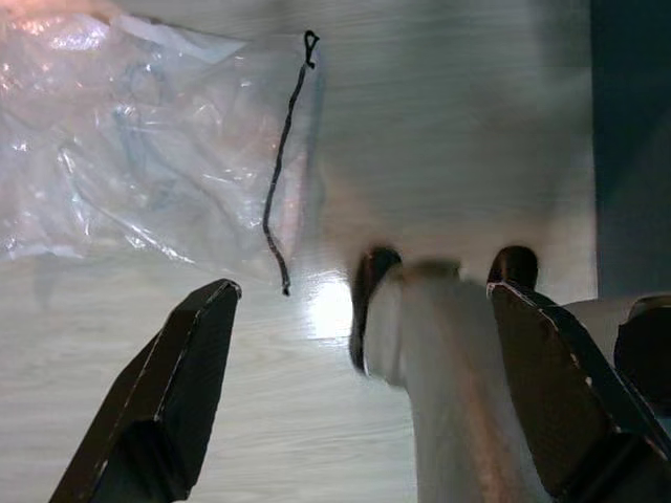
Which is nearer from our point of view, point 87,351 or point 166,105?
point 166,105

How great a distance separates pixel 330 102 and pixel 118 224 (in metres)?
0.323

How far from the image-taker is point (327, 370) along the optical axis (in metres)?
0.633

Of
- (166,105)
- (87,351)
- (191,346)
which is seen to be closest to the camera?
(191,346)

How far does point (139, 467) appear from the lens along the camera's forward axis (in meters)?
0.068

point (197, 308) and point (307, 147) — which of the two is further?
point (307, 147)

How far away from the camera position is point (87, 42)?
0.525m

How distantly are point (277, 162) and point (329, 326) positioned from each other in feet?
0.809

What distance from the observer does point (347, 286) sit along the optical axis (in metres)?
0.619

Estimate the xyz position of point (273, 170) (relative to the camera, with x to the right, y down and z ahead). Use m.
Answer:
(-0.086, -0.105, 0.549)

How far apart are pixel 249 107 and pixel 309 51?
10.8 centimetres

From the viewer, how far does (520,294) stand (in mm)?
97

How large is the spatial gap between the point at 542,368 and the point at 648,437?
0.074ft

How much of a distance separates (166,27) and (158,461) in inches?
23.11

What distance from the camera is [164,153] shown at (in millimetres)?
527

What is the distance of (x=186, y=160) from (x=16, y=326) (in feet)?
1.225

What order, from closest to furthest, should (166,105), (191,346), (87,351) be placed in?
1. (191,346)
2. (166,105)
3. (87,351)

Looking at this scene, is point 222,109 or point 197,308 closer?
point 197,308

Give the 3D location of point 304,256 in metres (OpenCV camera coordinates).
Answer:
(-0.049, 0.007, 0.594)

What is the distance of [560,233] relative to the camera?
0.607 meters

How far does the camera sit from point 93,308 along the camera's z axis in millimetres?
613

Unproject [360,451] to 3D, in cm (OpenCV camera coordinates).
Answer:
(3.1, 30.5, 64.9)

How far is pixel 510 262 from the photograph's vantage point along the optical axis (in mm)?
597
